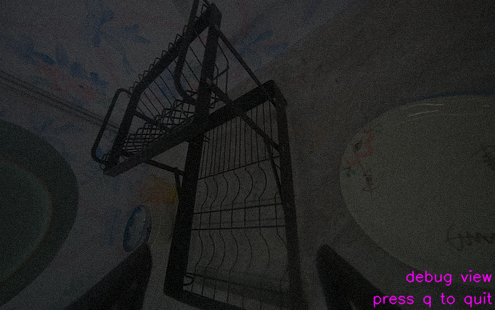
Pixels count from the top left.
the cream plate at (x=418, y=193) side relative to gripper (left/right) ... right
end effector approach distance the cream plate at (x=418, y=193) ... 113 mm
